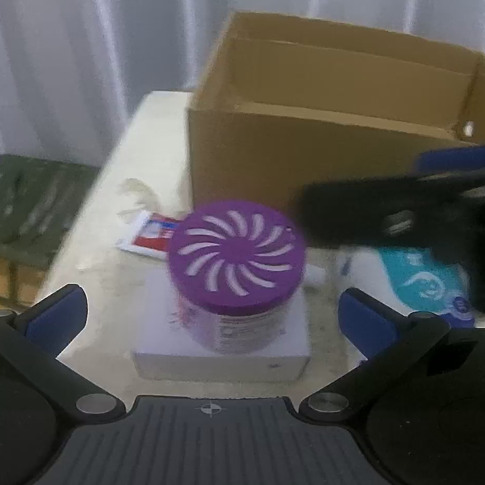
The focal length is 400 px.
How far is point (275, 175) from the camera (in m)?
0.29
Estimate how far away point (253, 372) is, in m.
0.23
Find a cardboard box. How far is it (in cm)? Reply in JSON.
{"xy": [297, 100], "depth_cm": 45.9}
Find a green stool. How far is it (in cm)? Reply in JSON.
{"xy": [24, 206], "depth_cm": 71.4}
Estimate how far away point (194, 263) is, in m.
0.19
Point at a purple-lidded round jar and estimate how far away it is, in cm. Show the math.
Position in the image: (236, 256)
Edges: (168, 247), (289, 299)
Apparent size = √((289 - 168)² + (299 - 247)²) = 132 px
True size ≈ 6.5 cm
Distance = focal length × true size / apparent size = 400 × 6.5 / 132 = 19.7 cm
